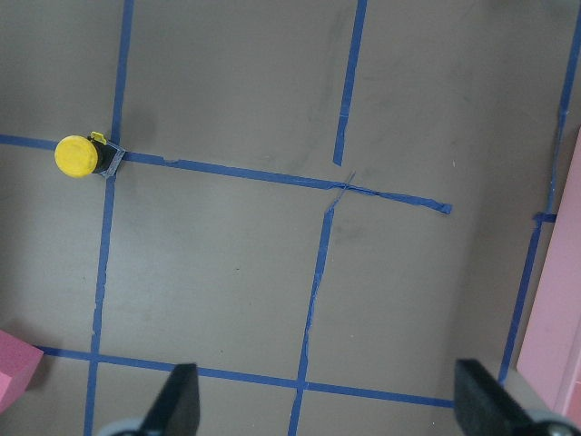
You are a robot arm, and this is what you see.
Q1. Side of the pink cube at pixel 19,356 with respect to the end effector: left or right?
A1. left

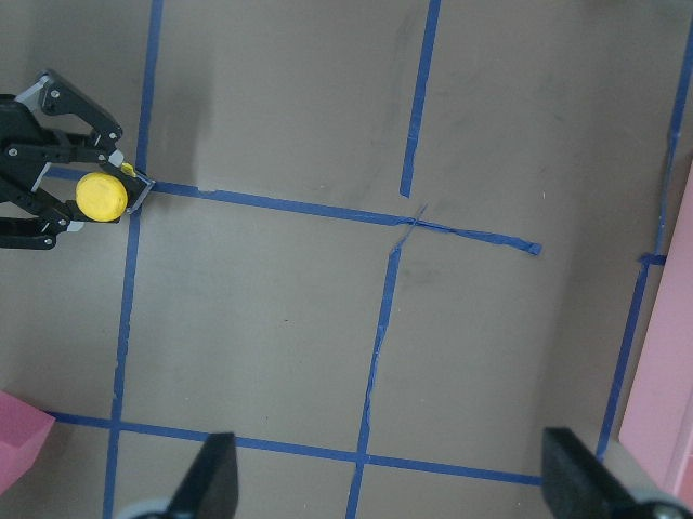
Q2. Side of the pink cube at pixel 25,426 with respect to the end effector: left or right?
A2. left

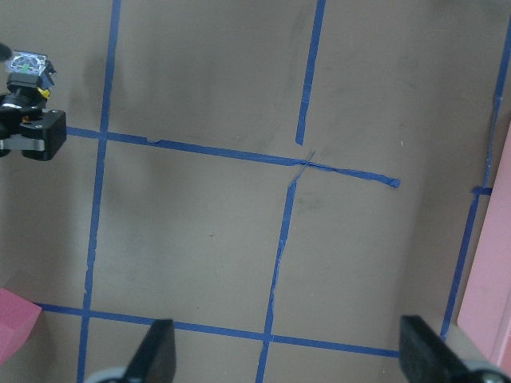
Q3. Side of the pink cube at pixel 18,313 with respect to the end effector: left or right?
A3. left

